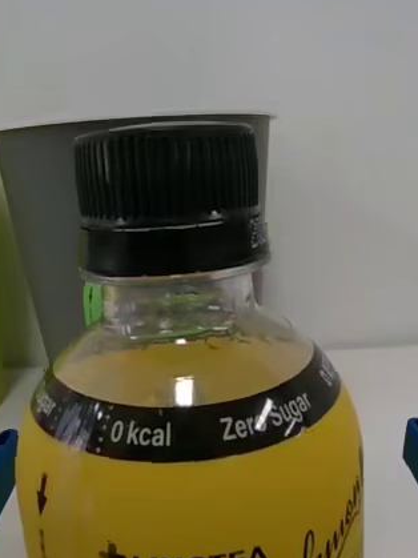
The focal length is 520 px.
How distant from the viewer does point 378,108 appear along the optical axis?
47.2 centimetres

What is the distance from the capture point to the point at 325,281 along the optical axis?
1.711 feet

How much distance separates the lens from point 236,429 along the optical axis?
0.07 meters

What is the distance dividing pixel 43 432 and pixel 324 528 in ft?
0.14

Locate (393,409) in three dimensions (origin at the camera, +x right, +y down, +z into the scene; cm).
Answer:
(14.6, 10.4, 41.0)

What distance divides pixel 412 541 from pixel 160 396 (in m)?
0.26

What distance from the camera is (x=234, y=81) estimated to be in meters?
0.47

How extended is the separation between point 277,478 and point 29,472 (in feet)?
0.12

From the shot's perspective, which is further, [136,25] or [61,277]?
[136,25]

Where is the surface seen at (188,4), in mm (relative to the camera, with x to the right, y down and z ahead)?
(-18, -234, 446)

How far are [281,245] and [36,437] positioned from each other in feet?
1.46

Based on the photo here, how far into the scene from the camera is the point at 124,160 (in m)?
0.08

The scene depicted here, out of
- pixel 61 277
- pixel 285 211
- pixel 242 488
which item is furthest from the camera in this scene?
pixel 285 211

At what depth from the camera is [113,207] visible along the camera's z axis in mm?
78

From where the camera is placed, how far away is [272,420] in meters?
0.07

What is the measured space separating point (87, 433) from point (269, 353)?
0.097 ft

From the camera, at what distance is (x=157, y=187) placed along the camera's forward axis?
7.5 centimetres

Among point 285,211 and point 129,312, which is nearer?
point 129,312

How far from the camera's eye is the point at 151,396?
0.242 ft

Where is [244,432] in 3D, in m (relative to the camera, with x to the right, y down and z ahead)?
(0.005, 0.021, 0.072)

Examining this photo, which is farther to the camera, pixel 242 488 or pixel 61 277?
pixel 61 277

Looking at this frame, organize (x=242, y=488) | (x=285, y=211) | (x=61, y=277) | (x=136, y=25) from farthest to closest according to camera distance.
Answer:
1. (x=285, y=211)
2. (x=136, y=25)
3. (x=61, y=277)
4. (x=242, y=488)
